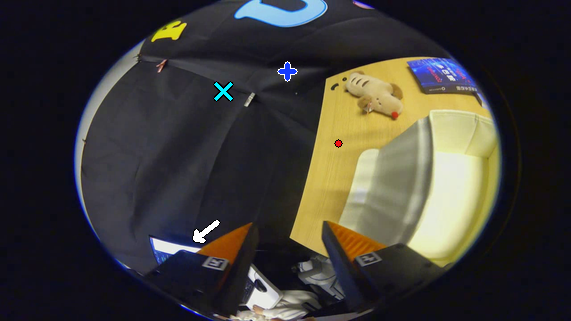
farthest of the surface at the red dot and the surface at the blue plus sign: The surface at the blue plus sign
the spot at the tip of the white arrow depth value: 54.2 centimeters
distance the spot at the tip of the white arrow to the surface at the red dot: 82.0 centimeters
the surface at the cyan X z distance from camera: 64.3 centimeters
